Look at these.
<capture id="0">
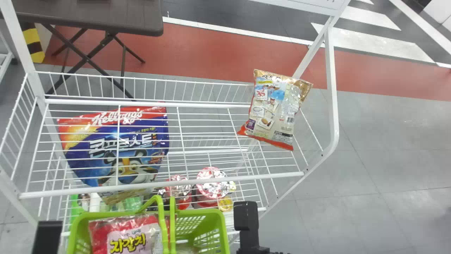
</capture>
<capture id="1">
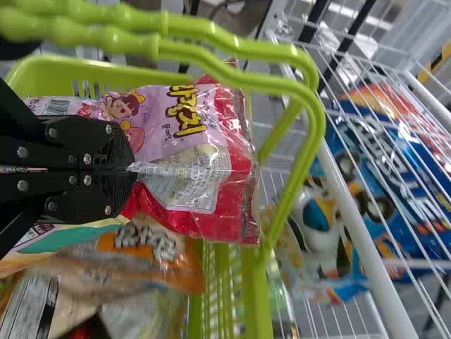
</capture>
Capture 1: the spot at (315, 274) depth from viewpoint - 39.5 cm
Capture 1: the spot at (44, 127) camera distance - 10.6 cm
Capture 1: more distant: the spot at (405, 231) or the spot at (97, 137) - the spot at (405, 231)
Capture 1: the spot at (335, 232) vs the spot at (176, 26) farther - the spot at (335, 232)
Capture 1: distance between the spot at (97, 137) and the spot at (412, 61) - 50.0 cm
